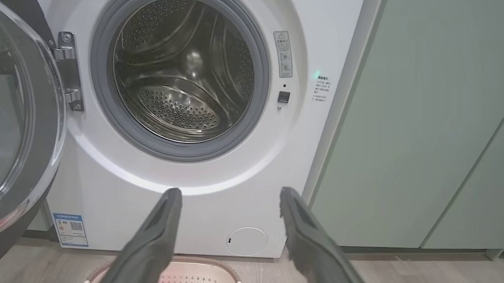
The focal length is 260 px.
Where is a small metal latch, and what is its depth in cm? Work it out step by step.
Position in the image: (65, 51)
Opposite edges: (61, 31), (72, 110)
Span in the image = √((72 − 61)² + (110 − 31)²) = 80 px
Actual span ≈ 13.9 cm
Depth = focal length × actual span / span in the image = 260 × 13.9 / 80 = 45.2 cm
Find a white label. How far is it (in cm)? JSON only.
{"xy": [70, 228], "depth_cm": 63.7}
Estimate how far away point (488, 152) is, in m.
0.634
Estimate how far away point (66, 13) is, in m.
0.412
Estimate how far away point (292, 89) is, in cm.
50.6
